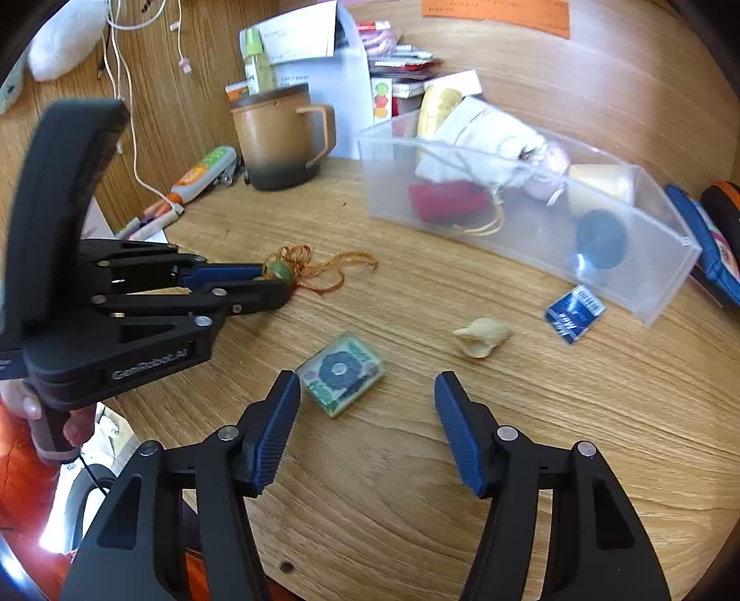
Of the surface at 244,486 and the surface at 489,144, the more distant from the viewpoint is the surface at 489,144.
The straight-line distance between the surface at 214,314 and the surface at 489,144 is 24 cm.
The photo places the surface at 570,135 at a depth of 26 cm.
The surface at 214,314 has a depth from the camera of 12 cm.
